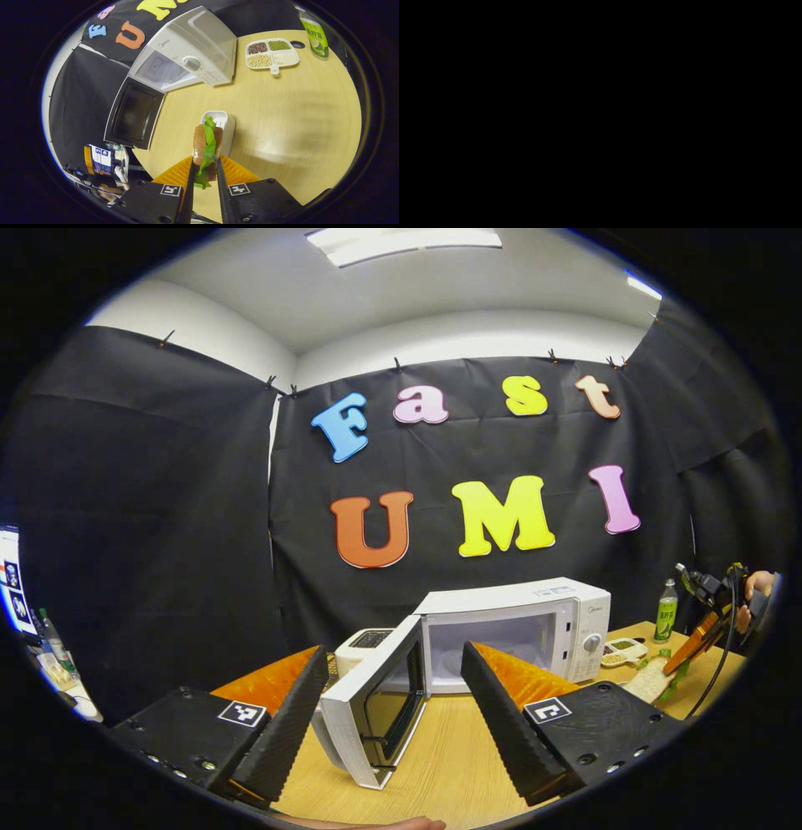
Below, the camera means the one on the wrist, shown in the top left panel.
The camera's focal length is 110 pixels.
Question: What distance is the surface at (x=179, y=133) from the camera at?
A: 69 centimetres B: 39 centimetres
Answer: B

Question: Ranking the sandwich located at (x=205, y=148) and the surface at (x=188, y=35) by distance from the camera, which comes out farther?
A: the surface at (x=188, y=35) B: the sandwich located at (x=205, y=148)
Answer: A

Question: Say which is more distant from the camera: the surface at (x=242, y=192) or the surface at (x=167, y=54).
A: the surface at (x=167, y=54) B: the surface at (x=242, y=192)
Answer: A

Question: The surface at (x=229, y=153) is how far from the camera?
A: 15 centimetres B: 10 centimetres C: 7 centimetres D: 23 centimetres
Answer: D

Question: Work out how far the sandwich located at (x=205, y=148) is from the surface at (x=179, y=133).
A: 28 centimetres B: 17 centimetres
Answer: A

Question: Report the depth value at the surface at (x=134, y=167).
A: 111 centimetres B: 52 centimetres C: 234 centimetres
Answer: A

Question: From this vantage point, how far off is the surface at (x=135, y=85)?
A: 49 centimetres B: 27 centimetres
Answer: A

